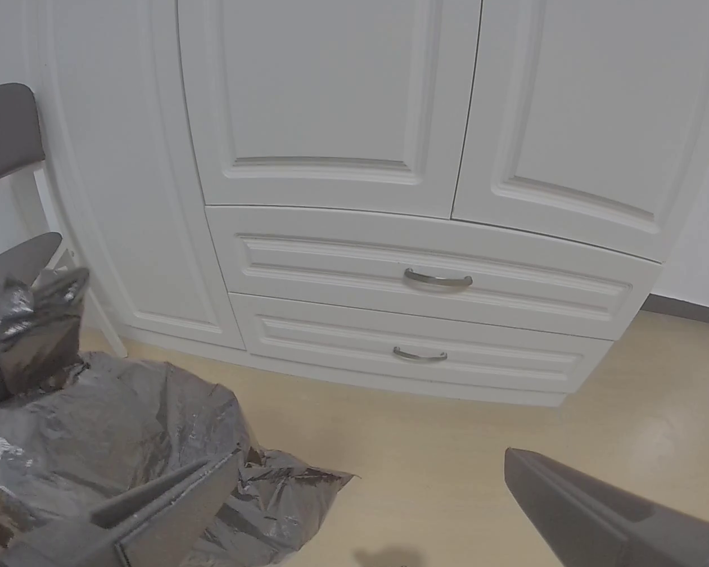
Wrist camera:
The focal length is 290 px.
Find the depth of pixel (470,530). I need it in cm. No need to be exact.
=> 40
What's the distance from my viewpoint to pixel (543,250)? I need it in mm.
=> 393
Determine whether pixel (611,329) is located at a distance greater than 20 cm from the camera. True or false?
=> true
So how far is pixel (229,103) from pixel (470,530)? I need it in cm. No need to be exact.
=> 81
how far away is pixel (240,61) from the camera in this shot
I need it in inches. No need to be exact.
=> 13
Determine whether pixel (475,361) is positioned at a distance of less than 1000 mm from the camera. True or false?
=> true
